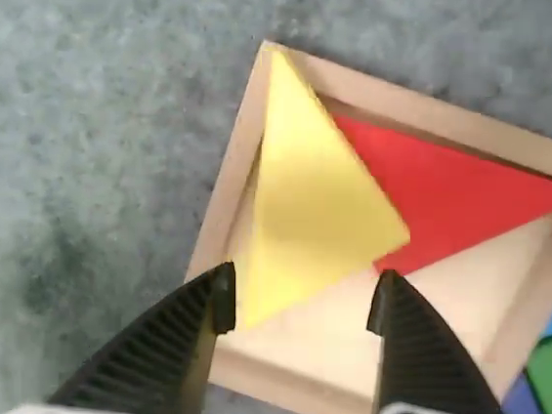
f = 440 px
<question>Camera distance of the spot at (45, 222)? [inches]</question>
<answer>6.4 in</answer>
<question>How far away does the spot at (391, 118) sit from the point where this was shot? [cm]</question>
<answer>13.6 cm</answer>
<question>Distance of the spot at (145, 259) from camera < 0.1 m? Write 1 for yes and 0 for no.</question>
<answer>0</answer>
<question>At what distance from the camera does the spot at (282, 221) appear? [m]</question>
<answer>0.139 m</answer>
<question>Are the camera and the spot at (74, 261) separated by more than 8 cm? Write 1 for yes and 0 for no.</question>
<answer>1</answer>
